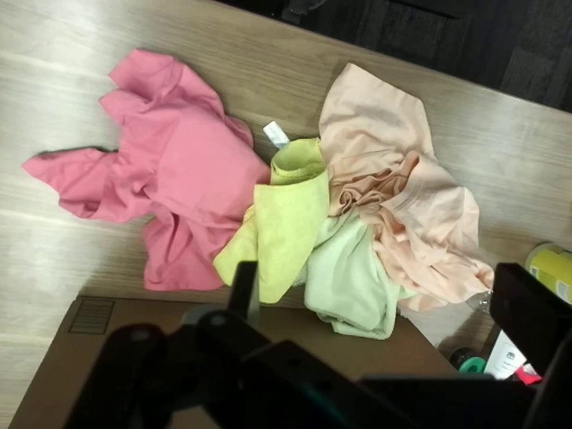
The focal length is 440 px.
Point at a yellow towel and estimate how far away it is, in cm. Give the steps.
Pixel: (293, 221)
Edges: (253, 201), (317, 236)
Apparent size = √((317 - 253)² + (236 - 201)²) = 73 px
Physical size ≈ 8.7 cm
Depth = focal length × physical size / apparent size = 440 × 8.7 / 73 = 52.4 cm
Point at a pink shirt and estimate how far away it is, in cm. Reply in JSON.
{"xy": [204, 161], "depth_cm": 48.0}
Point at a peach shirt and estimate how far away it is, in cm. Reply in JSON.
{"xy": [429, 221], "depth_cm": 53.6}
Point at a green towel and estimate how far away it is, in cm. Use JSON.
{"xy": [349, 280], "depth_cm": 56.5}
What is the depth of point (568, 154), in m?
0.637
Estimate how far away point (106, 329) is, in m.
0.492
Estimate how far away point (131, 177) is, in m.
0.489
